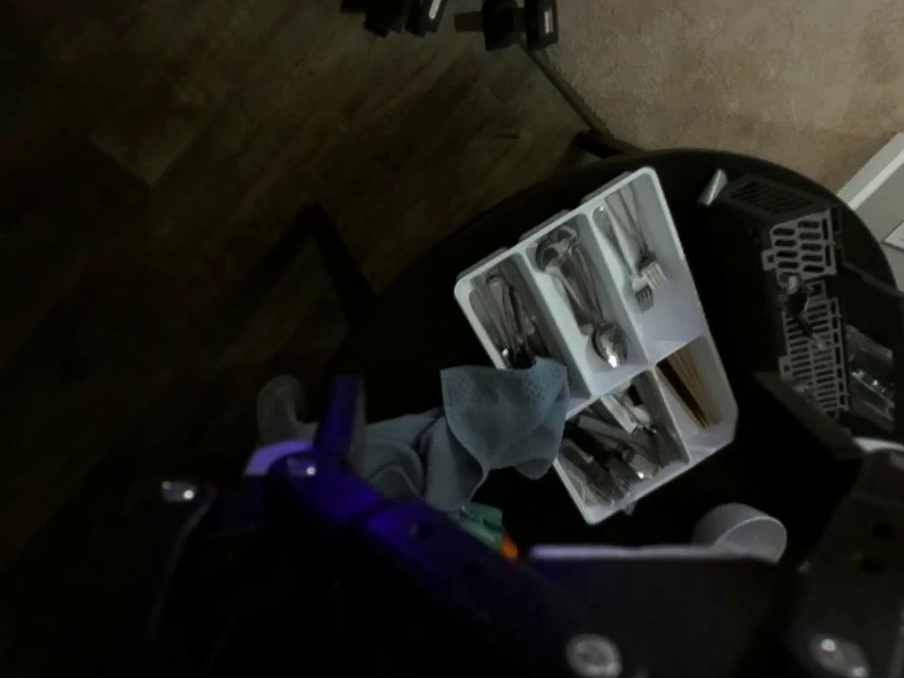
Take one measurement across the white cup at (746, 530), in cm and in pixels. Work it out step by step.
Physical size ≈ 17.4 cm
Endpoints: (696, 522), (787, 538)
Size in the image = √((787 - 696)² + (538 - 522)²) = 92 px
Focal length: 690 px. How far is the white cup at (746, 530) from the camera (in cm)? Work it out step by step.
Depth = focal length × physical size / size in the image = 690 × 17.4 / 92 = 130.5 cm
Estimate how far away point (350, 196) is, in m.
1.348
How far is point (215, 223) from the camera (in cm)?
130.3
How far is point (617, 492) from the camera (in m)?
1.099
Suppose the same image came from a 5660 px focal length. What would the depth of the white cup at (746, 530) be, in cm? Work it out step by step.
Depth = focal length × physical size / size in the image = 5660 × 17.4 / 92 = 1070.5 cm
